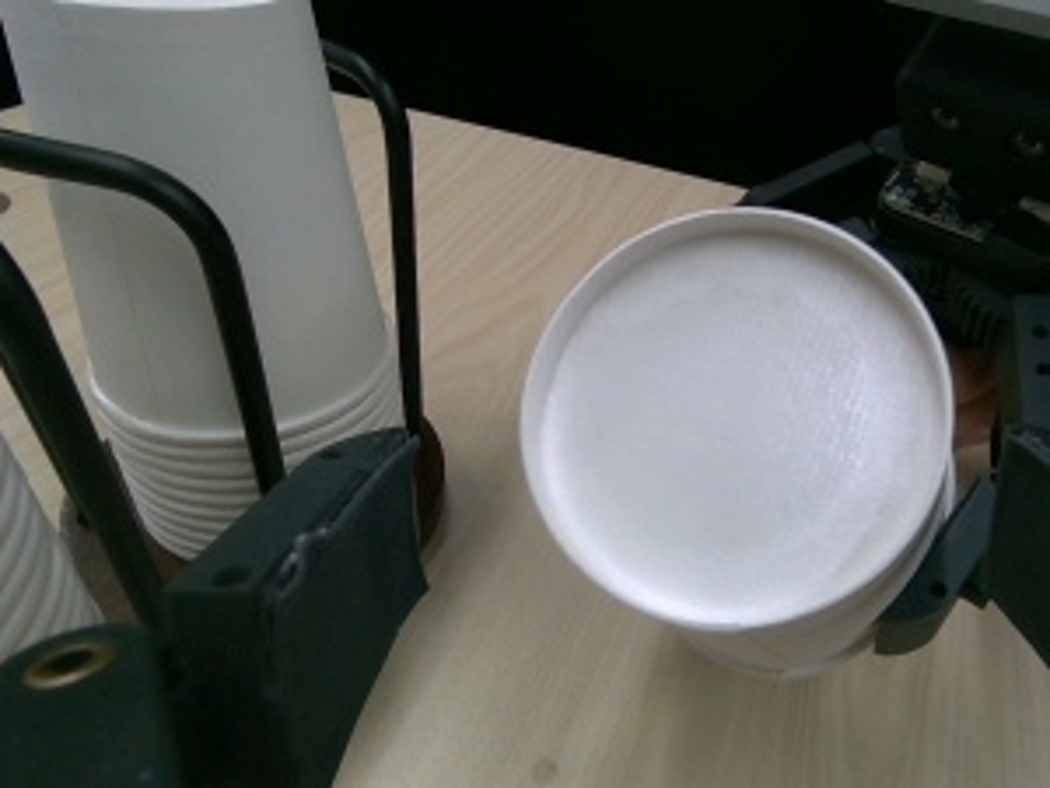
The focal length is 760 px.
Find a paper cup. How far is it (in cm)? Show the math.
Pixel: (740, 404)
Edge pixels: (557, 309), (928, 535)
Apparent size = sqrt((928 - 557)^2 + (535 - 309)^2) = 434 px
Physical size: about 5.5 cm
Distance = focal length * physical size / apparent size = 760 * 5.5 / 434 = 9.6 cm
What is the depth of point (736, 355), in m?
0.098
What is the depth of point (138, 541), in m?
0.142
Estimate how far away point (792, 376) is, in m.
0.096
